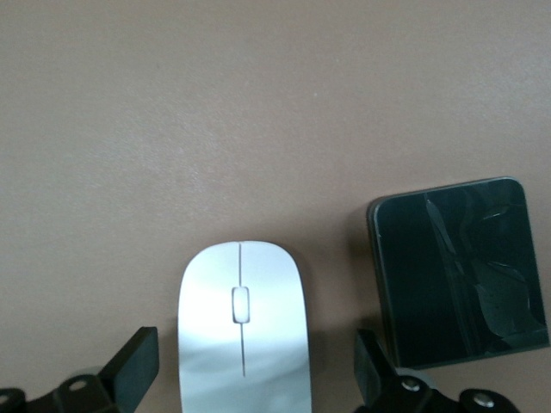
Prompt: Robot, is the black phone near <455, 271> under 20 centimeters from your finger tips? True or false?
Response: true

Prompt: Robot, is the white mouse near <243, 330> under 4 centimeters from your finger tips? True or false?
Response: true

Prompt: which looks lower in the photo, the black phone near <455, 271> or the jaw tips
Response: the jaw tips

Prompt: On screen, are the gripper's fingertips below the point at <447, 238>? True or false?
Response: true

